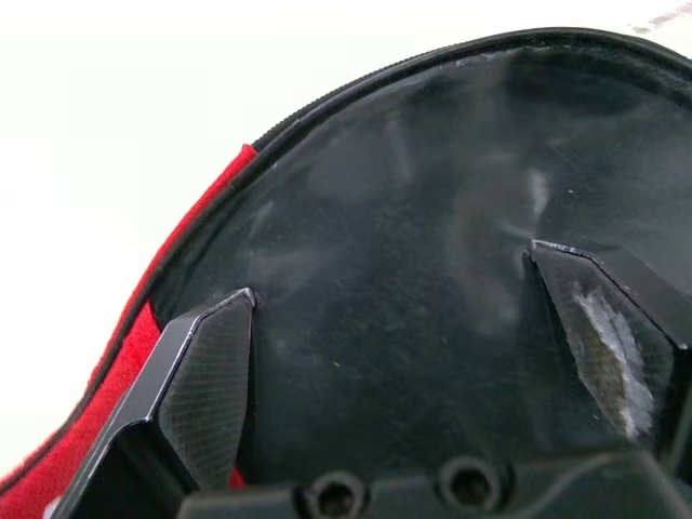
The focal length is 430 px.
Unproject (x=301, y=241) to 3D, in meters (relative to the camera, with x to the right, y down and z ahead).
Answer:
(-0.010, -0.004, 0.104)

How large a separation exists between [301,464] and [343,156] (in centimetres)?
7.3

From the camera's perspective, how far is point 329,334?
3.83 inches

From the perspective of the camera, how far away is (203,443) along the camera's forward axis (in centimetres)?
6.8

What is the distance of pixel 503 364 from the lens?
9.2 centimetres

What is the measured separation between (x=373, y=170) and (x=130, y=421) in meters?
0.077

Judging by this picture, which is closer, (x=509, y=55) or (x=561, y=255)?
(x=561, y=255)

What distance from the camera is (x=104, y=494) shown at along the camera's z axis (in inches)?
2.11

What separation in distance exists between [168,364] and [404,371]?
0.050m

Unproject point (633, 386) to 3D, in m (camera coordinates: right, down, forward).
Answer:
(0.045, 0.020, 0.065)

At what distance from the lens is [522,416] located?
8.7 cm

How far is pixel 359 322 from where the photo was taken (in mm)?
98

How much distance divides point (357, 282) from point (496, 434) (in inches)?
1.71

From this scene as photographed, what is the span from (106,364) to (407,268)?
0.254 ft

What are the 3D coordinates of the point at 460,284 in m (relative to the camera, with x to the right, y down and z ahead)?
(0.028, 0.006, 0.099)

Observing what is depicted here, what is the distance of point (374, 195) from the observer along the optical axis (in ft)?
0.349

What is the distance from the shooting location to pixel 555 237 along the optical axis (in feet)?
0.339

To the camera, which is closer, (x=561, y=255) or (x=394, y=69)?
(x=561, y=255)

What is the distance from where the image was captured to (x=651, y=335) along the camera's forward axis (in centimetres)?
6.1

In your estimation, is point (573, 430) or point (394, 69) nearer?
point (573, 430)

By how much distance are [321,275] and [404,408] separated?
0.115ft
